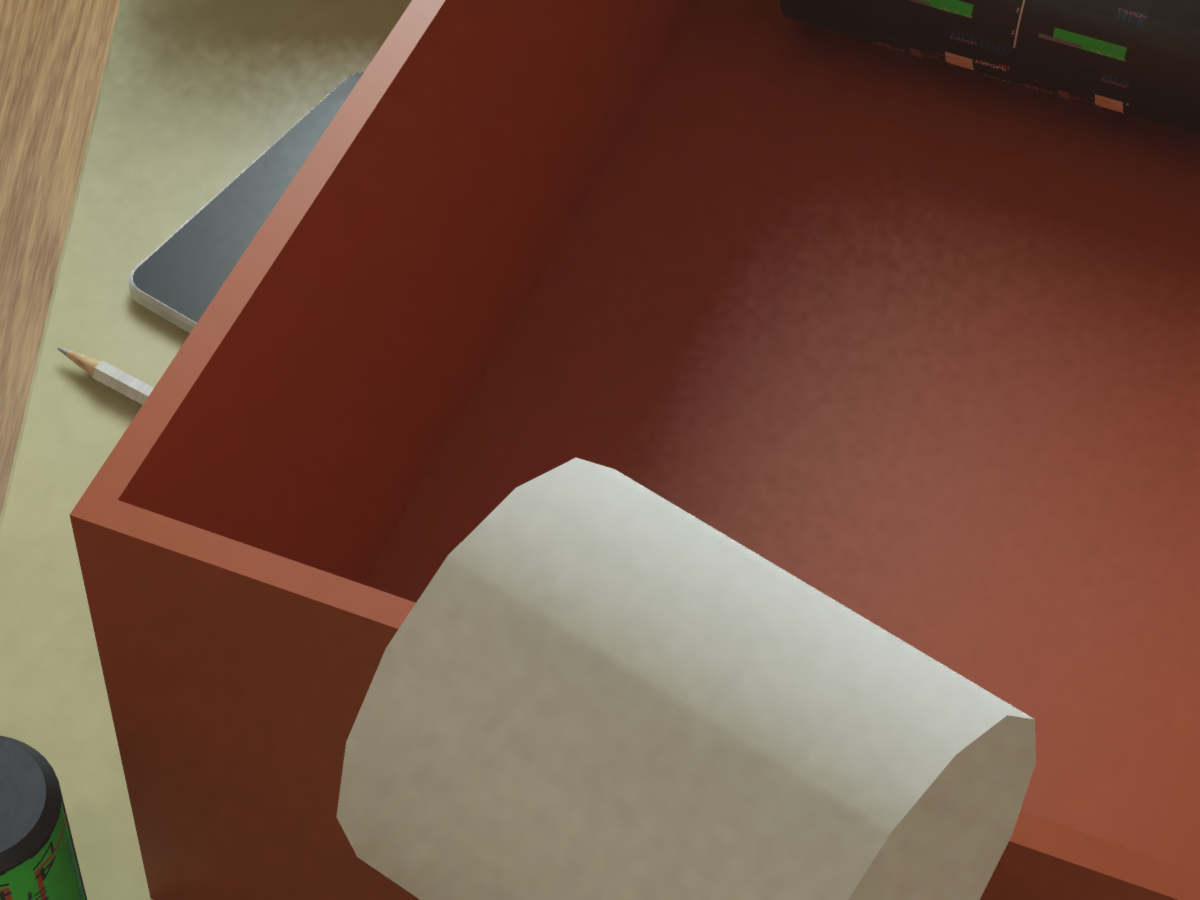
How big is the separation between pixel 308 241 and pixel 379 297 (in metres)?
0.09

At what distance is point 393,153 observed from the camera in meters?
1.08

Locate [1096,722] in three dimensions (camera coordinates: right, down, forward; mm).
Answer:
(182, 100, 1156)

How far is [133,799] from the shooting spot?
41.79 inches

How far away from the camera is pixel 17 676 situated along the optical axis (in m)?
1.17

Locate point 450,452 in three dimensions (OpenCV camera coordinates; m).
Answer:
(-0.058, 0.001, 1.236)

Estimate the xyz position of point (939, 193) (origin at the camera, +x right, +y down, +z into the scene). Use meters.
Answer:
(0.142, -0.108, 1.324)

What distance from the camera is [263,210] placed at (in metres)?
1.31

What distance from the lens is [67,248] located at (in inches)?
51.50

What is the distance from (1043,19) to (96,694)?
0.47 m

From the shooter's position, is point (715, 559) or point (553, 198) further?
point (553, 198)

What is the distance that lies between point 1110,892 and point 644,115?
0.56 m

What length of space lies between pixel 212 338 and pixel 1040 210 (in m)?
0.46

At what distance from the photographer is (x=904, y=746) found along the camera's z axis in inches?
20.58

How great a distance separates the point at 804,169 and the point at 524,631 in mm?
813

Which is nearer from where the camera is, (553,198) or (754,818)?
(754,818)

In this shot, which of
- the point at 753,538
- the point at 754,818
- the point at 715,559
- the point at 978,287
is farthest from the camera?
the point at 978,287

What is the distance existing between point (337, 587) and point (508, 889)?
389mm

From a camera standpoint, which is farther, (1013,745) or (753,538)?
(753,538)

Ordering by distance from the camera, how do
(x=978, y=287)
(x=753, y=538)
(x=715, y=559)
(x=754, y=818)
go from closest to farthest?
(x=754, y=818)
(x=715, y=559)
(x=753, y=538)
(x=978, y=287)

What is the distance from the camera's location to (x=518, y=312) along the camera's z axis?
1.28 metres

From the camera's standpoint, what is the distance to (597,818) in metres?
0.53

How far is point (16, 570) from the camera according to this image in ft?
3.95
